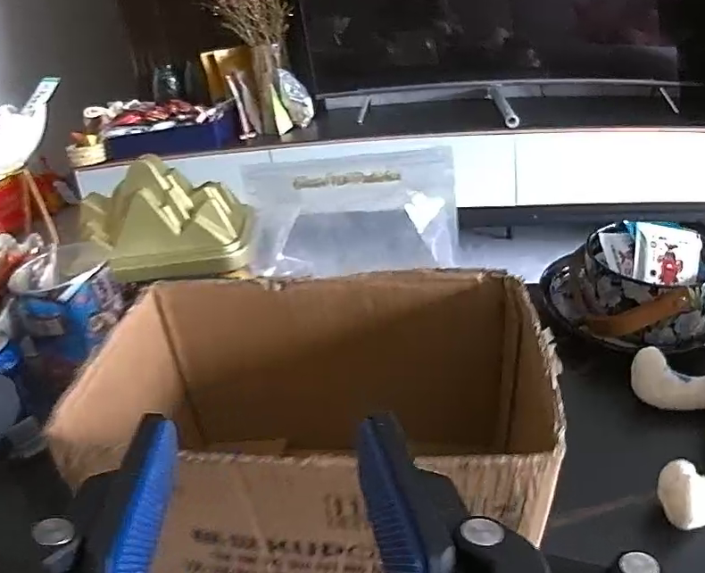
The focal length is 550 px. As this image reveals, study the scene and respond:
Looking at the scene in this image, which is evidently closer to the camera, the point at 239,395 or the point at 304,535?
the point at 304,535

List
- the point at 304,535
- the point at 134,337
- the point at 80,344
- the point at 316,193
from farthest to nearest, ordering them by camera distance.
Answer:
the point at 316,193
the point at 80,344
the point at 134,337
the point at 304,535

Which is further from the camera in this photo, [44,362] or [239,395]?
[44,362]

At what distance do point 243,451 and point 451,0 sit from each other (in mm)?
1446

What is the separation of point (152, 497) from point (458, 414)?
300mm

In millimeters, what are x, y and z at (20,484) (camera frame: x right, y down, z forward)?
(-276, 173, 385)

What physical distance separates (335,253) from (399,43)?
120.9 centimetres

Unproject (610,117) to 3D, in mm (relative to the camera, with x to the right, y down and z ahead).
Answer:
(712, -444, 1324)

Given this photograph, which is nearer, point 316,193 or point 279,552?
point 279,552

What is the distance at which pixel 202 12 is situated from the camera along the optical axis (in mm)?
1583

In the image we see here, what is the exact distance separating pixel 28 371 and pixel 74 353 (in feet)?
0.15

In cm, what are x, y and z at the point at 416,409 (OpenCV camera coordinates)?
(4.5, 8.3, 37.0)

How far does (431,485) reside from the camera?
9.9cm

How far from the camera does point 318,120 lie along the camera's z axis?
1591 mm

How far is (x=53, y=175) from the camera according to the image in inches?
100.38

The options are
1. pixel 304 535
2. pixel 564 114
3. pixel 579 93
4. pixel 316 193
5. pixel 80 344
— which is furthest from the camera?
pixel 579 93

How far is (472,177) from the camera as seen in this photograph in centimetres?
137.8

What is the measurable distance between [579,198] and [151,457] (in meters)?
1.44

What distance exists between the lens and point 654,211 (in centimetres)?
134.1

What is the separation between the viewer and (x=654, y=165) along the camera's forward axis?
1.28m

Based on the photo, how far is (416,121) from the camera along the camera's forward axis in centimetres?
143.8

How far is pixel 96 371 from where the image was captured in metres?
0.27

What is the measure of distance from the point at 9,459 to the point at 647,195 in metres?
1.49
